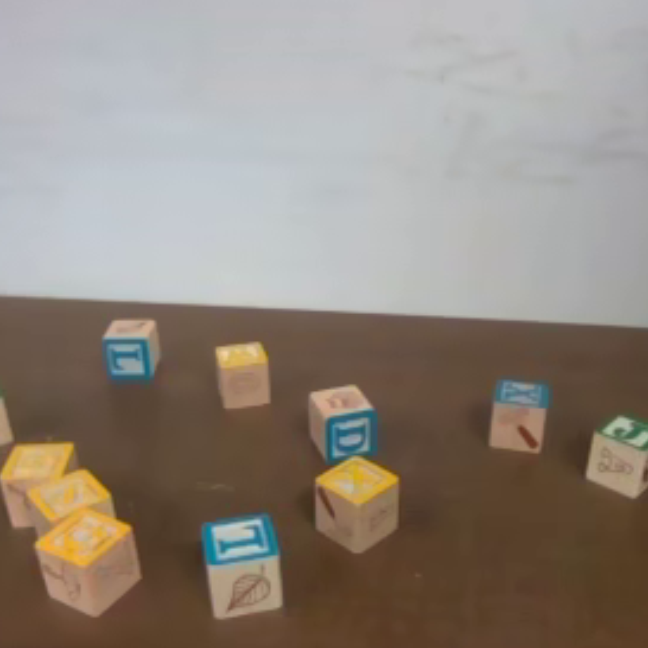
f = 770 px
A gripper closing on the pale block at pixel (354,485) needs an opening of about 3.9 centimetres.
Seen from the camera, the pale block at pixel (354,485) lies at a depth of 36.6 centimetres.
